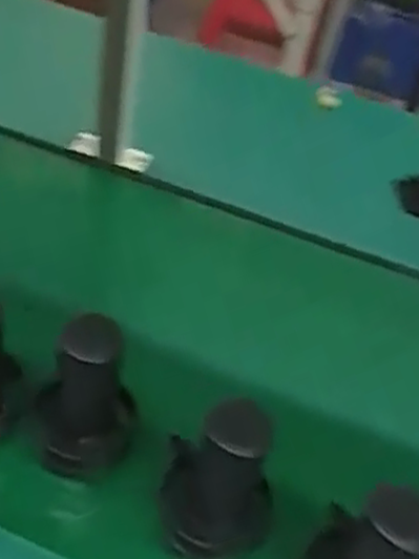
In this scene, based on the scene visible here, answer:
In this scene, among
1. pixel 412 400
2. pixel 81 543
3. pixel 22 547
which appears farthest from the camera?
pixel 412 400

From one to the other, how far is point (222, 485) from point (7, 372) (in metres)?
0.233

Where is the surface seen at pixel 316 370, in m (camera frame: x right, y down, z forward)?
(0.127, 0.109, 0.948)

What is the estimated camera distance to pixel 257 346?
37.58 inches

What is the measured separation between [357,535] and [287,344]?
318 millimetres

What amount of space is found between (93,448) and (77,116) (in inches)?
35.75

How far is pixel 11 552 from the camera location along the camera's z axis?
66.4cm

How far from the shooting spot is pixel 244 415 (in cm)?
60.5

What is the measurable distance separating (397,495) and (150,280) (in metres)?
0.454

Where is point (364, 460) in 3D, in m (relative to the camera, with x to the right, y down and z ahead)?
(0.163, 0.192, 0.844)

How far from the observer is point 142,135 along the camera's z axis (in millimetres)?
1112

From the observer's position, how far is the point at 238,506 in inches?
26.21

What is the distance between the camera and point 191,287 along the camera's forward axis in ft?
3.137

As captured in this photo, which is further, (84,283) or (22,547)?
(84,283)

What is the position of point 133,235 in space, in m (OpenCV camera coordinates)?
(-0.093, -0.053, 0.936)

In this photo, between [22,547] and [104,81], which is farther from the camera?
[104,81]

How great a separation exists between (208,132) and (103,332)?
22.52 inches

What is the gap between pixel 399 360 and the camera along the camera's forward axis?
3.092 ft

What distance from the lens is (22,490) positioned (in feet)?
2.500

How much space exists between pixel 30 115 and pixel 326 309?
0.771m

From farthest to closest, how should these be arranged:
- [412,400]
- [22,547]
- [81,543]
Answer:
[412,400], [81,543], [22,547]

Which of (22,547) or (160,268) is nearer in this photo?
(22,547)

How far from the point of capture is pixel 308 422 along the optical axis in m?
0.847
